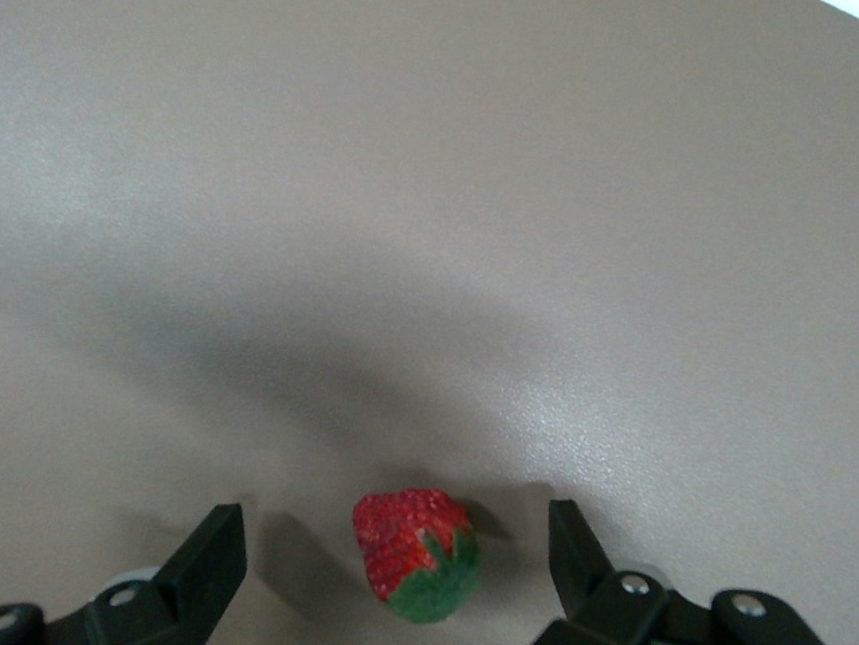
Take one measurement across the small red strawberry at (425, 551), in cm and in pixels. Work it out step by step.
True size: about 2.9 cm
Edges: (366, 568), (475, 538)
Size in the image = sqrt((475 - 366)^2 + (568 - 538)^2) = 113 px
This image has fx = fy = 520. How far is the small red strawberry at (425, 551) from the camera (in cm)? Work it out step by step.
Distance from the camera = focal length * true size / size in the image = 520 * 2.9 / 113 = 13.3 cm
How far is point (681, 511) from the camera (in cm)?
15.4
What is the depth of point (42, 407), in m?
0.156
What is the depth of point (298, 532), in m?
0.153
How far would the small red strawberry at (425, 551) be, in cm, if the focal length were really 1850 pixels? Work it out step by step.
Distance from the camera = focal length * true size / size in the image = 1850 * 2.9 / 113 = 47.5 cm
